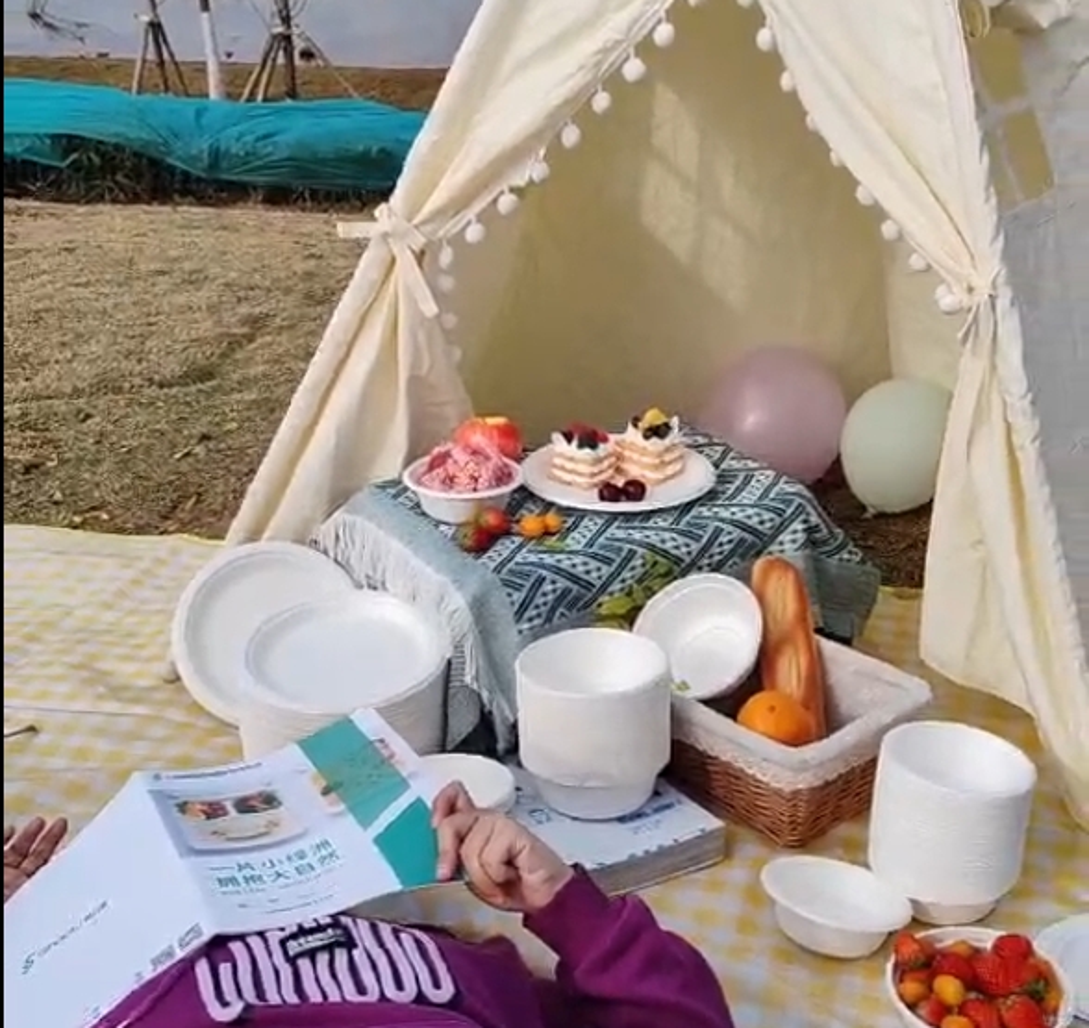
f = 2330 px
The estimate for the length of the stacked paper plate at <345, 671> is 0.8 feet.
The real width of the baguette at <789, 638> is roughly 0.2 feet.
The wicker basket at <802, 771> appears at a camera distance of 7.9 feet.
